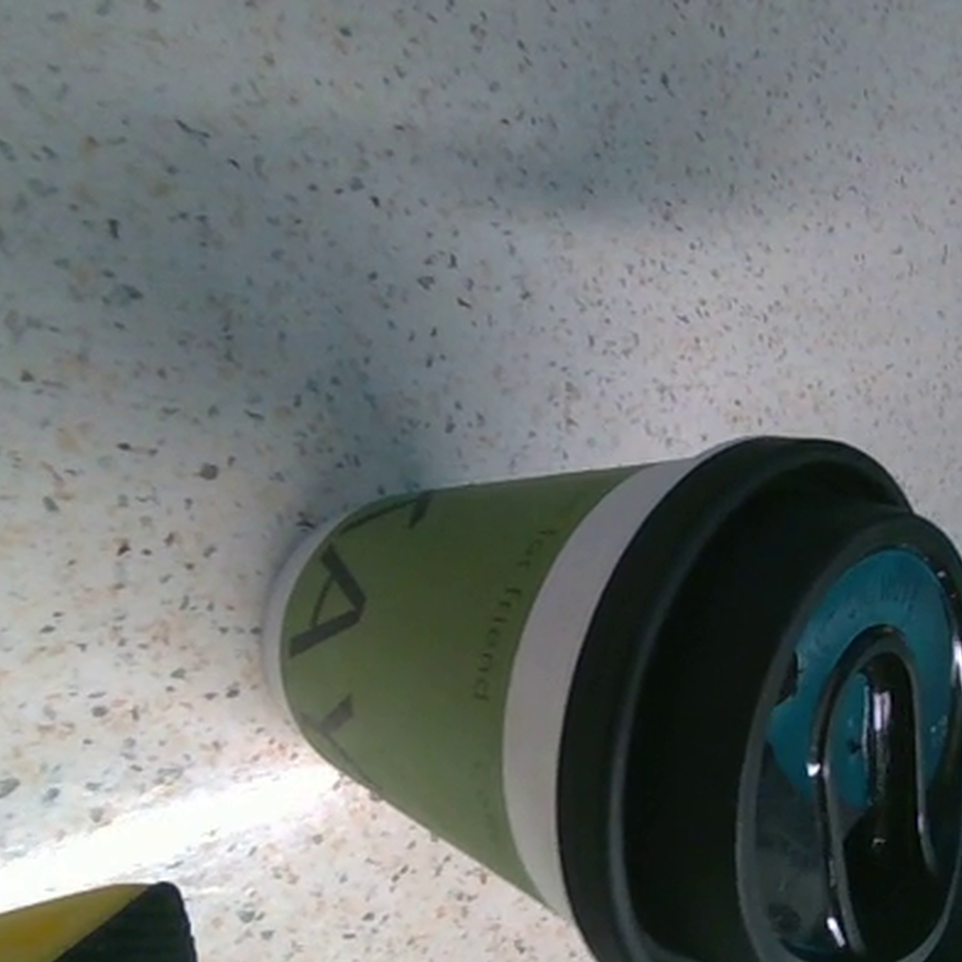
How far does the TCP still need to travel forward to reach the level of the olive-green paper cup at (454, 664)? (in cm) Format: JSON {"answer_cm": 5.3}
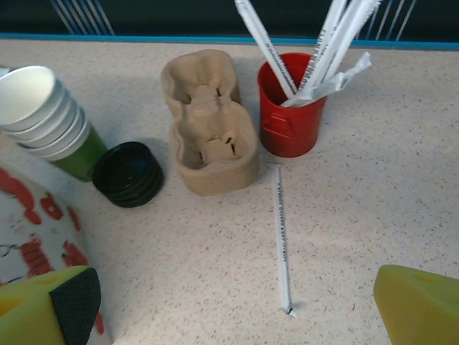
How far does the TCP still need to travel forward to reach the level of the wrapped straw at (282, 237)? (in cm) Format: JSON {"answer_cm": 23.0}
